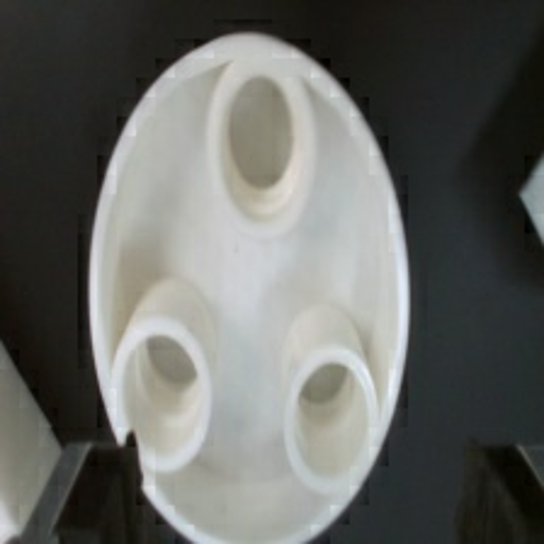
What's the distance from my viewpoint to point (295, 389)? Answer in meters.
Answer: The estimated depth of point (295, 389) from the camera is 0.127 m.
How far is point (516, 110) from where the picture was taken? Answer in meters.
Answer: The range from the camera to point (516, 110) is 0.142 m.
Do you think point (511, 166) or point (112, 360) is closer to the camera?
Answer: Between point (511, 166) and point (112, 360), the one closer to the camera is point (112, 360).
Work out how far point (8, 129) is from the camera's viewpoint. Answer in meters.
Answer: Along the camera's viewing axis, point (8, 129) is 0.137 m out.
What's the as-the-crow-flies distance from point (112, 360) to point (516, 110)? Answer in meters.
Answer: Point (112, 360) and point (516, 110) are 0.151 m apart.
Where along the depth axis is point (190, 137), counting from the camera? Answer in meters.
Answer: Point (190, 137) has a depth from the camera of 0.127 m.
